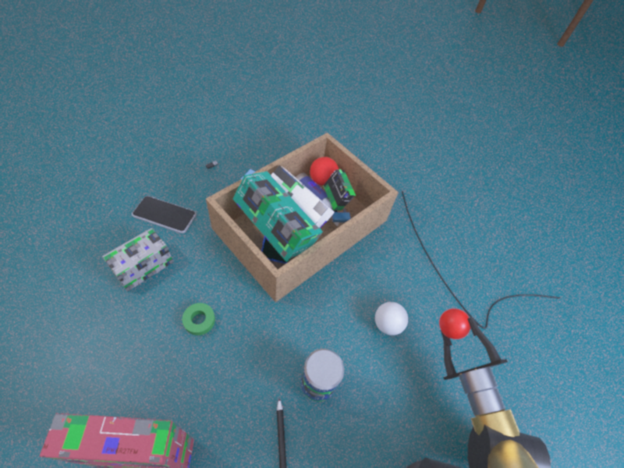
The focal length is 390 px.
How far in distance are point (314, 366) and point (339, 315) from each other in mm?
197

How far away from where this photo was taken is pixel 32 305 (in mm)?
849

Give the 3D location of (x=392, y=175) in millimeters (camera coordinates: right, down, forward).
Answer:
(238, -171, 1163)

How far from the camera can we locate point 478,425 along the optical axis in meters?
0.698

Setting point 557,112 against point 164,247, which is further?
point 557,112

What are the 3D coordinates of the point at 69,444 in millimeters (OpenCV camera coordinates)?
(-327, 284, 532)

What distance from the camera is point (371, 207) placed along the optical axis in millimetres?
933

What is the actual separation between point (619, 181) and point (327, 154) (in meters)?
0.939

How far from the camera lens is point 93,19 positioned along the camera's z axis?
4.815 ft

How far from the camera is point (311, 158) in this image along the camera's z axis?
1074 millimetres

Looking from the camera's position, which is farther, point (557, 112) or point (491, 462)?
point (557, 112)

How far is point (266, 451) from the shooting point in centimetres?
73.8

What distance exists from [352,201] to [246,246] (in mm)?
369

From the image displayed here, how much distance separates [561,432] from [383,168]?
0.765 meters

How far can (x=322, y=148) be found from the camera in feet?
3.533

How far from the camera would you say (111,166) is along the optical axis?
3.554 feet

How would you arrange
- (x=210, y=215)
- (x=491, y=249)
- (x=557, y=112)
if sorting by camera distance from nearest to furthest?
(x=210, y=215), (x=491, y=249), (x=557, y=112)

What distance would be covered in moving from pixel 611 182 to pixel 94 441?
4.877 feet

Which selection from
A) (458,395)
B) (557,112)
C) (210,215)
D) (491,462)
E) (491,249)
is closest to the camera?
(491,462)

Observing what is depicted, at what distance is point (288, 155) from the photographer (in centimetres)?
100.3

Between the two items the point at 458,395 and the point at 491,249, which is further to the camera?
the point at 491,249

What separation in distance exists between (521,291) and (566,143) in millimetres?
648

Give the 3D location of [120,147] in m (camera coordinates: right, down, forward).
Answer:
(-0.547, -0.248, 1.126)
